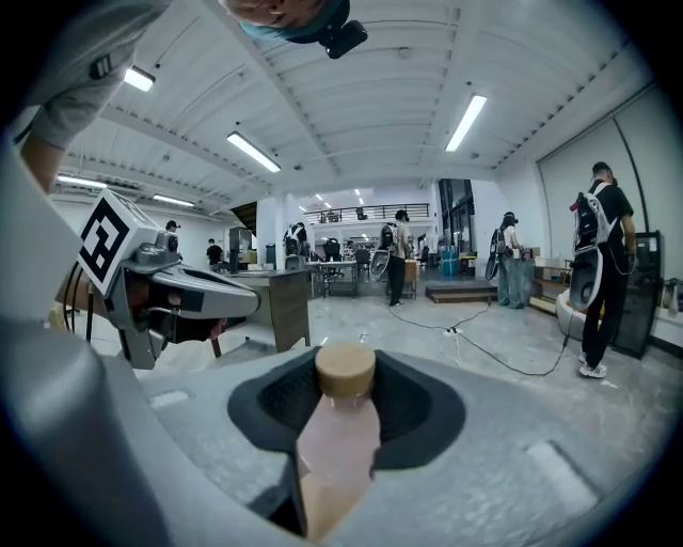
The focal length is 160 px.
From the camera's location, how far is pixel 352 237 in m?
5.18

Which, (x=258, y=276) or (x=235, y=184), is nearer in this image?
(x=258, y=276)

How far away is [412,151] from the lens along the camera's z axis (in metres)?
2.71

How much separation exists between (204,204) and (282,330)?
6.11m

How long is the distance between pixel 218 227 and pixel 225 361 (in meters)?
6.25

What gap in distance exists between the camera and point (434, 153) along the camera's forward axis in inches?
102.72

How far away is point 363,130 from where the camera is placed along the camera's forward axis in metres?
2.22

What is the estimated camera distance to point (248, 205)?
501.9 cm

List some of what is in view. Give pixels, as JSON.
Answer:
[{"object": "tan cap", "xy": [346, 369]}]

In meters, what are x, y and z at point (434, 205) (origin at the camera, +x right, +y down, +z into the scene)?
(2.894, -2.014, 4.583)

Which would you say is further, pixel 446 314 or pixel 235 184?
pixel 235 184

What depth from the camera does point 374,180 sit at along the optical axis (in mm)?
3849

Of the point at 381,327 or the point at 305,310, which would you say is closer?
the point at 305,310

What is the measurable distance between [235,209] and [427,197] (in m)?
6.79

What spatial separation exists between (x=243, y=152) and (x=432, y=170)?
4072mm

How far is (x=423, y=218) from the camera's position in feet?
16.01

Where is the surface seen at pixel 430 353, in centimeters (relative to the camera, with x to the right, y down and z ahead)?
(80.6, 79.2, 130.4)

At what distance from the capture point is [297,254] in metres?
3.26
